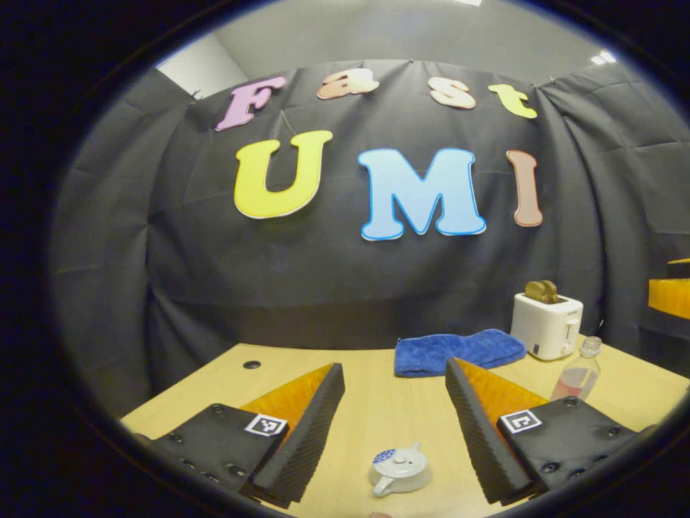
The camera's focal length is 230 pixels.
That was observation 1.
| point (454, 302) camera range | 627 mm |
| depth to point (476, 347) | 519 mm |
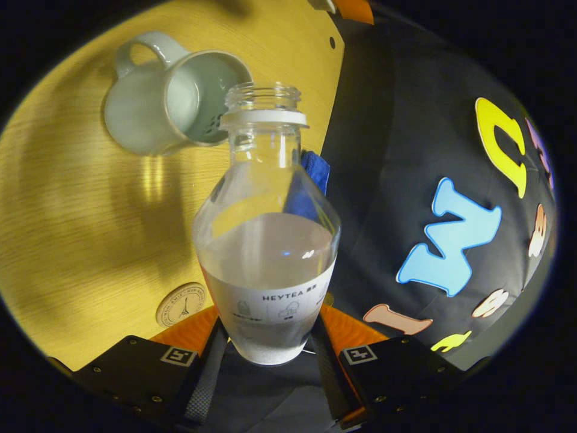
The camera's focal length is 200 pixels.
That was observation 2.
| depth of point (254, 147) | 69 mm |
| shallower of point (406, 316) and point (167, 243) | Point (167, 243) |
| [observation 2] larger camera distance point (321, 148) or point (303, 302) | Point (321, 148) |
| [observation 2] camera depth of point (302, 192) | 73 mm |
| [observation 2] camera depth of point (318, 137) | 431 mm |
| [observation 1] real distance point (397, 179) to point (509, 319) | 642 mm |
